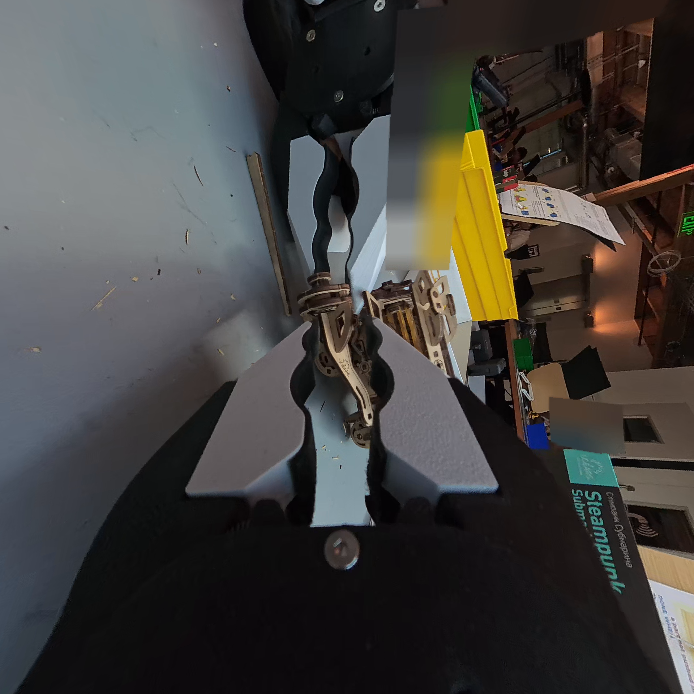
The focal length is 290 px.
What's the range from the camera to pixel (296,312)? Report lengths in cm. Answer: 19.0 cm.
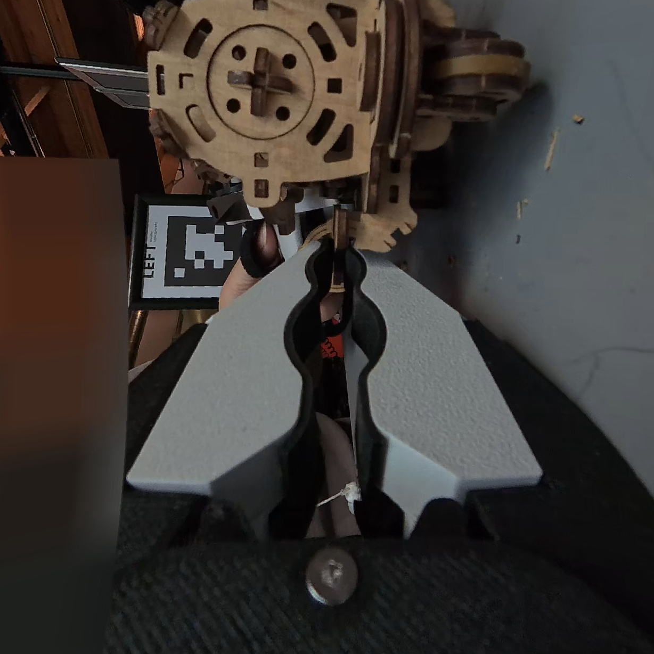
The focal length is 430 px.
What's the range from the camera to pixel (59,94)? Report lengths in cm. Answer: 480.5 cm.
